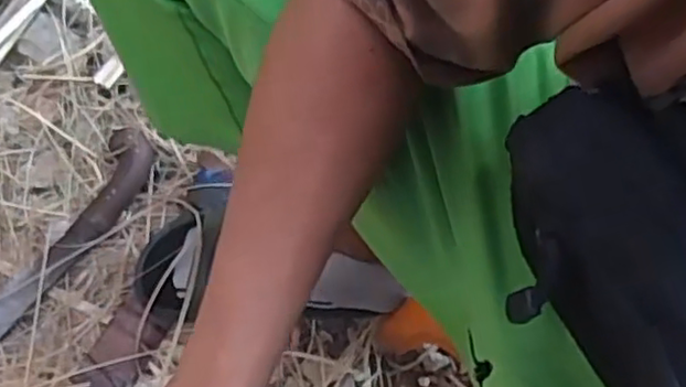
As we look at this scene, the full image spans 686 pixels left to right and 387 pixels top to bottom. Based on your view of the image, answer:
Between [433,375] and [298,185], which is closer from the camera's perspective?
[298,185]

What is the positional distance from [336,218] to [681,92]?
178 millimetres

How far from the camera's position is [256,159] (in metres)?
0.374

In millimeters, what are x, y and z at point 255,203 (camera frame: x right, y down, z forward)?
(-45, 5, 368)

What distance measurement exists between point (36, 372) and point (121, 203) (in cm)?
19.3

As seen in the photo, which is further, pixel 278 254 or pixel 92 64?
pixel 92 64

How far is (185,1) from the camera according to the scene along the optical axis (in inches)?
17.79

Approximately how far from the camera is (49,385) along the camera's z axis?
2.216 ft

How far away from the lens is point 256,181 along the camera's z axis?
1.212ft

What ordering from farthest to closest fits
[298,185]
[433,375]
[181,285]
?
[433,375]
[181,285]
[298,185]

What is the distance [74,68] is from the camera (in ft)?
2.609

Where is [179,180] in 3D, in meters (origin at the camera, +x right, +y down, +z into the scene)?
(-0.185, -0.015, 0.801)

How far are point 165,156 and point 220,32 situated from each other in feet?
1.234

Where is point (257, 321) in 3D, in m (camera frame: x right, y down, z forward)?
(-0.044, 0.066, 0.364)

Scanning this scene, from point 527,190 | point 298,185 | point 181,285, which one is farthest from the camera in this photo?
point 181,285

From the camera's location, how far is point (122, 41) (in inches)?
21.29

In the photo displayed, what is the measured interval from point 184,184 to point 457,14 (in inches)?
20.82

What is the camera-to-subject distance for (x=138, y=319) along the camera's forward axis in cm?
70.8

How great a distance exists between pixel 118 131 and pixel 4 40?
0.169 meters

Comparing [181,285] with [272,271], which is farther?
[181,285]

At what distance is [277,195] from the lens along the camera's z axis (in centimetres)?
36.2

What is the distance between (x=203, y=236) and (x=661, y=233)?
52.9cm

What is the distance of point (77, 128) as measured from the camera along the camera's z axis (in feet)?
2.656
